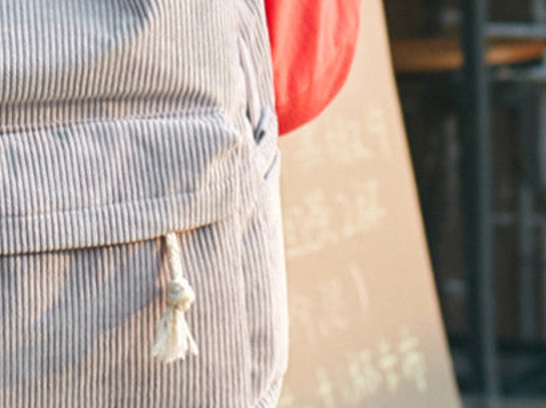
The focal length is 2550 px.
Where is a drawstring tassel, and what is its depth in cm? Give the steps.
Pixel: (175, 310)
Edge pixels: (173, 362), (175, 235)
Span in pixels = sqrt((175 - 173)^2 + (362 - 235)^2) = 127 px
Real span: about 8.3 cm
Distance = focal length * real span / span in pixels = 2550 * 8.3 / 127 = 166.7 cm
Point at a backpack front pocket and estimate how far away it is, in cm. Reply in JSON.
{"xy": [48, 282], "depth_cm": 166.0}
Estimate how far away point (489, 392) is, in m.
3.952
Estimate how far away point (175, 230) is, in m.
1.674
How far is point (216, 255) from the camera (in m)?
1.697
